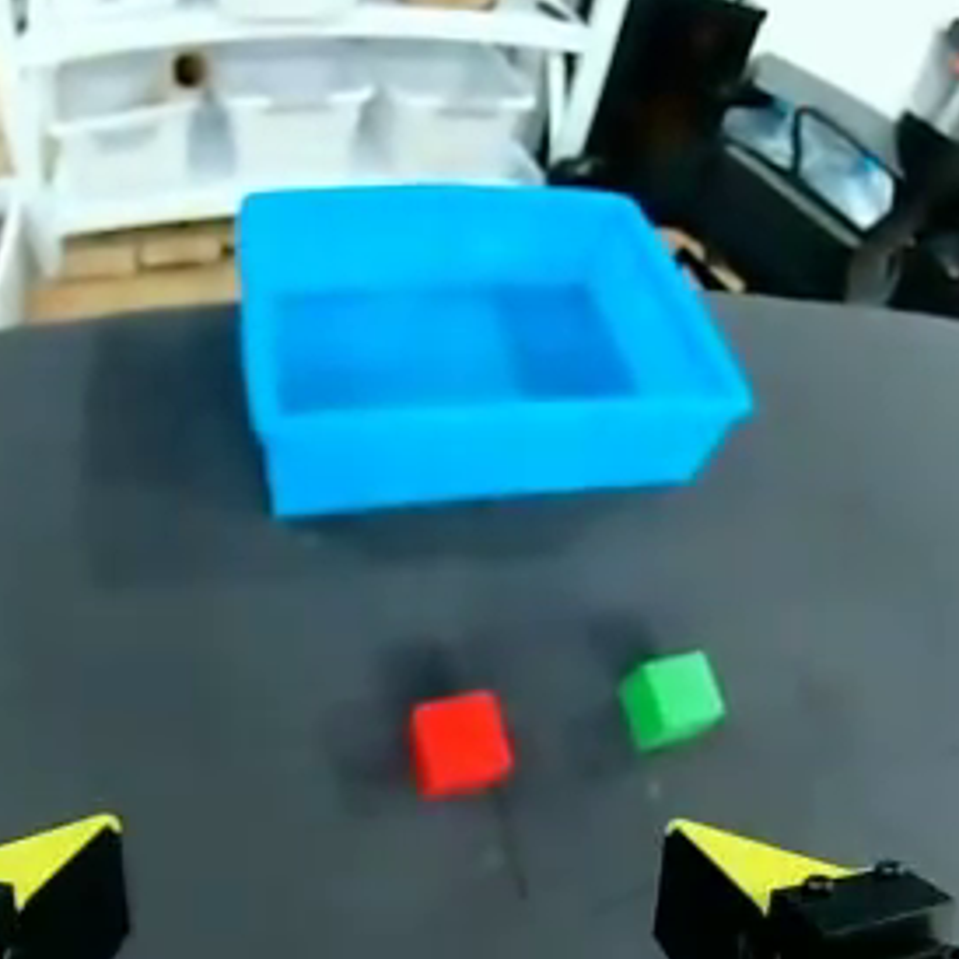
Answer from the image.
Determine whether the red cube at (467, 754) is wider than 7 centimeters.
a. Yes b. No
b
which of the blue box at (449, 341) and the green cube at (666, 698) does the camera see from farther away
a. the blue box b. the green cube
a
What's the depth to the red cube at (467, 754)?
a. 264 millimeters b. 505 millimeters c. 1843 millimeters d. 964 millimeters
a
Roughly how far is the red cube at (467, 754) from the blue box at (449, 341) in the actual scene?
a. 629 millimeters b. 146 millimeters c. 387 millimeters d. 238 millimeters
d
